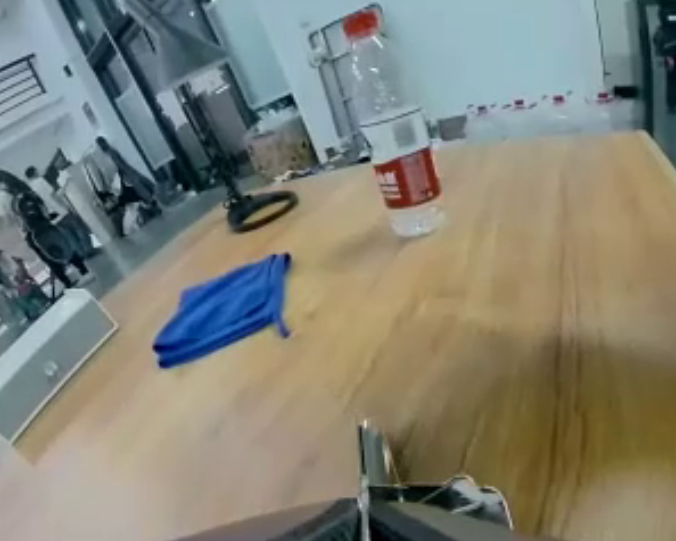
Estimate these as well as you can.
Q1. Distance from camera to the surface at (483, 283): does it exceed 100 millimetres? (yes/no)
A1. Yes.

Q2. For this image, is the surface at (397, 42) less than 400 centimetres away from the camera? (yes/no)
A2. Yes.

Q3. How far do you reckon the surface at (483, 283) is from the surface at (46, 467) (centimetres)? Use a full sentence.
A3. Measured point to point, the surface at (483, 283) and the surface at (46, 467) are 49.8 centimetres apart.

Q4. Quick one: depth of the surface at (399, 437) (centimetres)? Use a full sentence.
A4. The camera is separated from the surface at (399, 437) by 18.1 centimetres.

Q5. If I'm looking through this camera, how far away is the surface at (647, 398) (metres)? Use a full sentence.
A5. Measured from the camera, the surface at (647, 398) is 0.136 metres away.

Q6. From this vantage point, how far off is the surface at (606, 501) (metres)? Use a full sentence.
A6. The camera is separated from the surface at (606, 501) by 0.106 metres.

